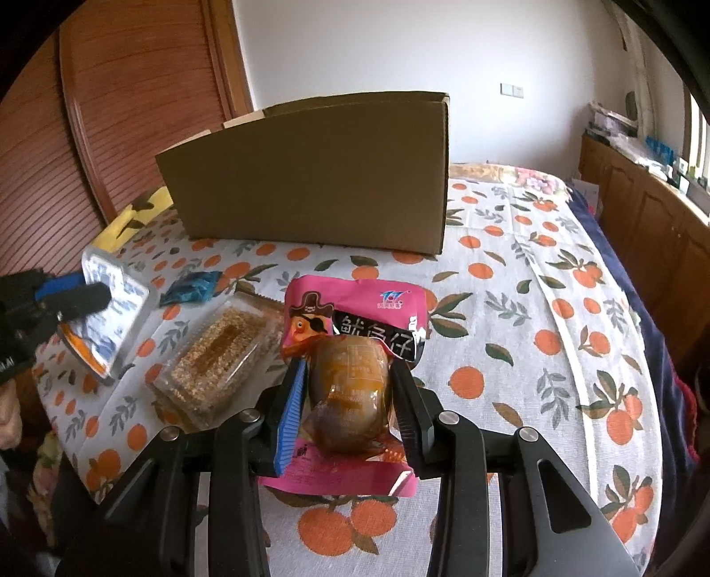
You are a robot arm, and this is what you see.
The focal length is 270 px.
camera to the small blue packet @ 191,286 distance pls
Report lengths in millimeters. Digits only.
211
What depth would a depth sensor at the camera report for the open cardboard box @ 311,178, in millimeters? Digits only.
200
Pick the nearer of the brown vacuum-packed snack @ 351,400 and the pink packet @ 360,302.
brown vacuum-packed snack
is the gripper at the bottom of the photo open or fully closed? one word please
open
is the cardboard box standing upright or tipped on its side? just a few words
standing upright
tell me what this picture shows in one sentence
a black gripper has its jaws around a pink snack packet on an orange-patterned cloth, with other packaged snacks and a cardboard box nearby and a second gripper holding a white packet on the left.
